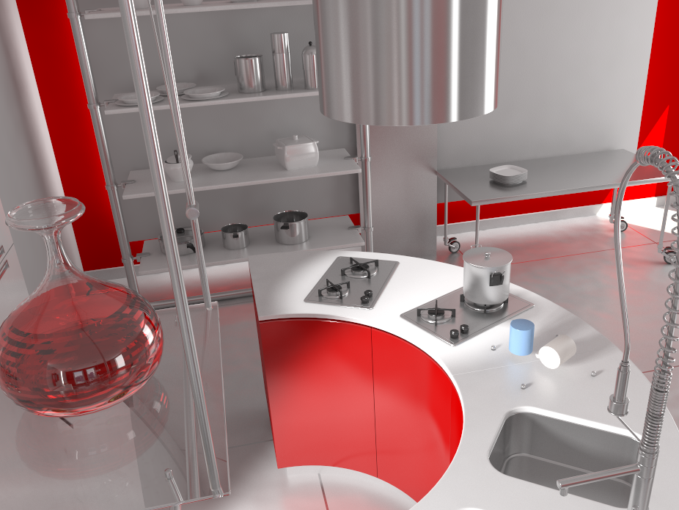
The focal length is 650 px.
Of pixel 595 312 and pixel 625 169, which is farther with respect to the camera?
pixel 625 169

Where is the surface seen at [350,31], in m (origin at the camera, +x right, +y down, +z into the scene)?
(0.04, -0.70, 2.04)

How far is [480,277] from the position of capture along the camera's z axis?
2439 millimetres

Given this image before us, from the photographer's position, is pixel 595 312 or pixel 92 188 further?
pixel 92 188

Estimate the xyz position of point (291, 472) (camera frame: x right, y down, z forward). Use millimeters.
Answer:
(-222, 1003, 2993)

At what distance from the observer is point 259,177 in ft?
13.5

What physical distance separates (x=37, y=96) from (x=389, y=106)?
126 inches

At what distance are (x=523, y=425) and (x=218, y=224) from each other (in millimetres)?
3179

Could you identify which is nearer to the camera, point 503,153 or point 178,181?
point 178,181

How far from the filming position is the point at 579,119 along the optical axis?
4.97m

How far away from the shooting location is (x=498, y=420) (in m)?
1.92

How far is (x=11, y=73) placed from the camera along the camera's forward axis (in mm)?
3886

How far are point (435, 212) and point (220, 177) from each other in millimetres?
1704

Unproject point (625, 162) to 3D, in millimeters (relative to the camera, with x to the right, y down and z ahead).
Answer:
(2106, -681, 4765)

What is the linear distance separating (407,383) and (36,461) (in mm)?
1826

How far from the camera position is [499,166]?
4617 mm

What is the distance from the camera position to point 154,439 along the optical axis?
80 cm

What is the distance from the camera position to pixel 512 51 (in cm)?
465

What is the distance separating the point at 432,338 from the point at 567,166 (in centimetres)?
289

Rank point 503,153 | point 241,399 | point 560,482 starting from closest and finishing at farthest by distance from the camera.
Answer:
point 560,482 < point 241,399 < point 503,153

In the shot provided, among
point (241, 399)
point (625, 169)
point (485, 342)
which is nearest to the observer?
point (485, 342)

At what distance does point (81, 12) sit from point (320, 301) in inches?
92.6

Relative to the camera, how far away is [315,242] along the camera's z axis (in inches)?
174
